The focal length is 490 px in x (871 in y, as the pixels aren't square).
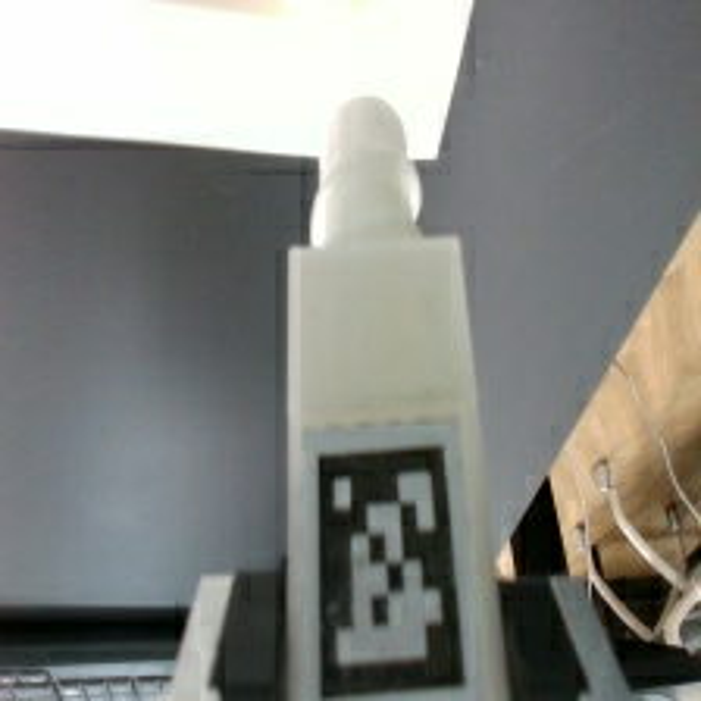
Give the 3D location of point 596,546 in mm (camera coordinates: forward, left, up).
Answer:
(2378, -1152, -542)

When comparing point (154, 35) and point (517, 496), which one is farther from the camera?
point (517, 496)

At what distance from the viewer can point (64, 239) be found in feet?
0.67

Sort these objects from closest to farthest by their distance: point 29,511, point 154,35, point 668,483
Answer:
point 154,35 → point 29,511 → point 668,483

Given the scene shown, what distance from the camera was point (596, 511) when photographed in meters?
2.23

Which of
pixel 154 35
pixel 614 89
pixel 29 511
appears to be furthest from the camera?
pixel 29 511

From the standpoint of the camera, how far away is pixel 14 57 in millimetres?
132

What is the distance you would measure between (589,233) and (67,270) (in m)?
0.24

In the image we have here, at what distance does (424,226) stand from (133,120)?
4.88 inches

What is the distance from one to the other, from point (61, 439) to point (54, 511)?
0.174 ft

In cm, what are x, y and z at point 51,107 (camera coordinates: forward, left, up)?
(14.0, 8.6, 3.8)

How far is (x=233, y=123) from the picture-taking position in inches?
5.85

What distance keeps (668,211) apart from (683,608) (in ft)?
6.40

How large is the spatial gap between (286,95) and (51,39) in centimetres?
6.2

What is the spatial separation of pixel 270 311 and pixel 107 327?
0.247 ft

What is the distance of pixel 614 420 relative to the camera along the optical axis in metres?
1.91

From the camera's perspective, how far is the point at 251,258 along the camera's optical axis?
220 mm

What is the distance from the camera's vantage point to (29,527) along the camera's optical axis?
0.31 meters

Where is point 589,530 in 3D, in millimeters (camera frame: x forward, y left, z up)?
(2302, -1086, -484)

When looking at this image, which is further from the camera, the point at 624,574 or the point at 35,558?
the point at 624,574

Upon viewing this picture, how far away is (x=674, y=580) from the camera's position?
1.91m

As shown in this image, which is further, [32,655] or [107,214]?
[32,655]

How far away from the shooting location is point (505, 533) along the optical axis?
1.315ft
